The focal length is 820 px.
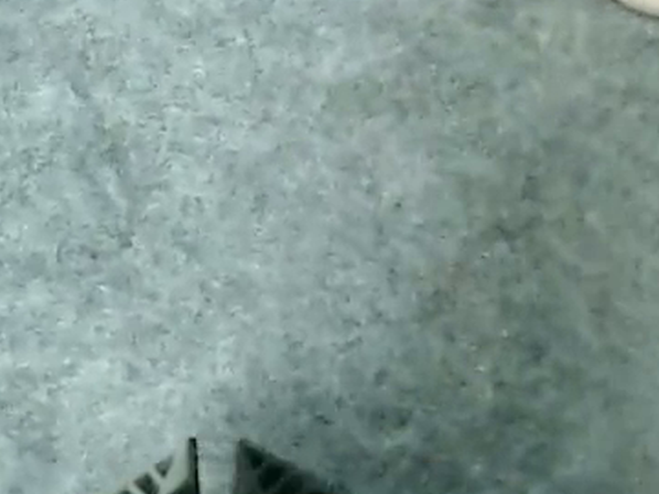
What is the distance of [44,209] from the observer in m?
0.155

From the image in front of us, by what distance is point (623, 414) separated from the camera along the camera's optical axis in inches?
5.64

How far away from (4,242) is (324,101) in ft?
0.218

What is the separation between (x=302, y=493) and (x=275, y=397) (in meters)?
0.038

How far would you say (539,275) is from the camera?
151 millimetres

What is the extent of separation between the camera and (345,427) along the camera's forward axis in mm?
143

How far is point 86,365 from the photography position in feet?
0.480

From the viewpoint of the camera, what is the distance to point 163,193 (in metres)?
0.156

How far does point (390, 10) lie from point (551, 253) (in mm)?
57

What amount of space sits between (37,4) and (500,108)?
3.71 inches

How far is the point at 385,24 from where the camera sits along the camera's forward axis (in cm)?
16.7

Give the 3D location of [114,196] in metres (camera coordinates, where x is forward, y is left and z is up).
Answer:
(0.156, 0.041, 0.010)

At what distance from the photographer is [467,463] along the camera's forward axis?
0.462ft

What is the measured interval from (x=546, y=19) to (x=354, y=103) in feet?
0.134

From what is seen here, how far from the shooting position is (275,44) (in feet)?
0.544

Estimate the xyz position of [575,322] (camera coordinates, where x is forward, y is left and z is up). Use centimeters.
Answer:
(14.8, -4.3, -1.4)

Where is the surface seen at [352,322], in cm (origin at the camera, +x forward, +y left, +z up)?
(14.9, -0.4, -1.4)
